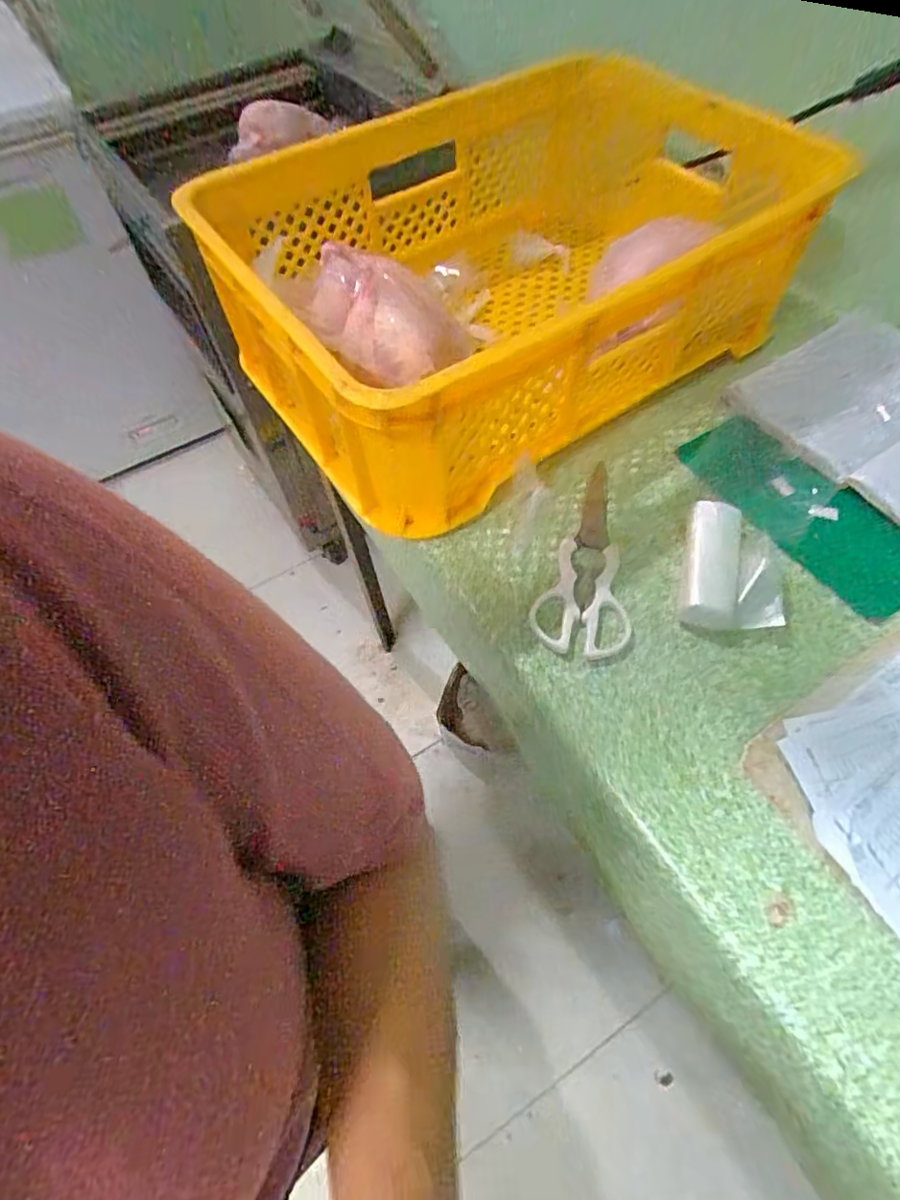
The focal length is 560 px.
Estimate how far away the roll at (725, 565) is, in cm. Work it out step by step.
Edges: (724, 502), (724, 632)
Real size: about 10.7 cm
Apparent size = 632 - 502 = 130 px
Distance = focal length * real size / apparent size = 560 * 10.7 / 130 = 46.1 cm
